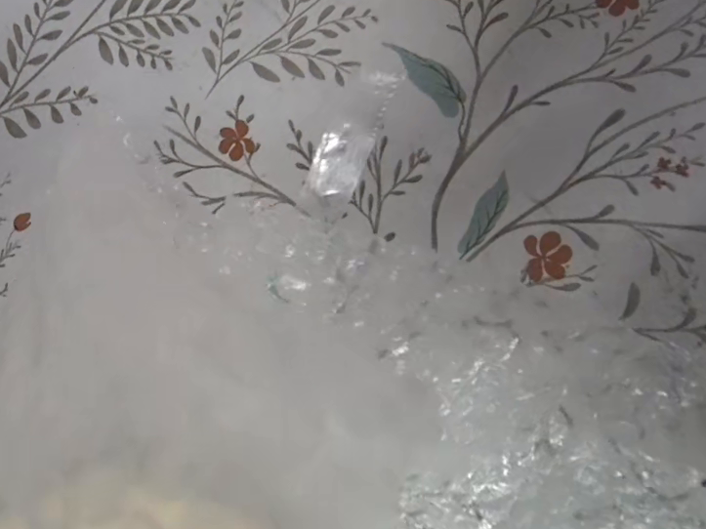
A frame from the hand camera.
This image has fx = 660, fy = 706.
what's the real distance the point at x=259, y=253 to the point at x=561, y=440
In centimetres, please. -> 10.6
Is the gap between the camera and the point at x=309, y=325 smaller than 51 cm? Yes or no? -> yes
How far apart, point to point, are the point at x=309, y=325 and the point at x=566, y=65 in centimetres? -> 12.1
Between the point at x=475, y=139 and the point at x=492, y=216, what's the distance in centimetres? -> 2.5
how far away is the point at x=492, y=216 from the camera in this shot
In centimetres, please. -> 24.9
